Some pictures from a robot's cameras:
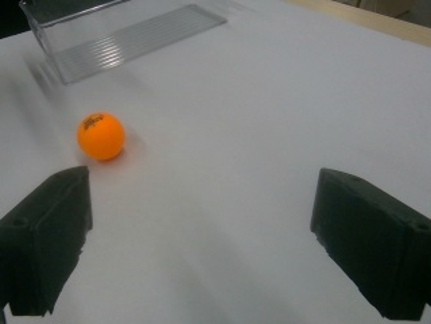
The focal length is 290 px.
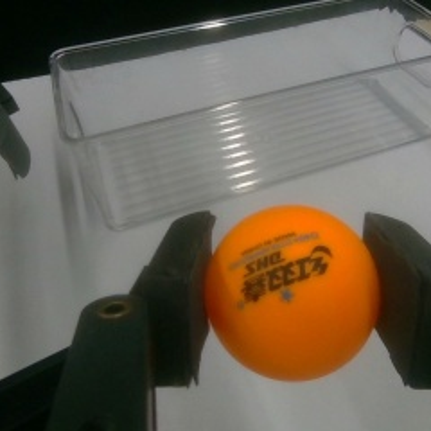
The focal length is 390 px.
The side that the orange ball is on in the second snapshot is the right.
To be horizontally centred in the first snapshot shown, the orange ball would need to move right.
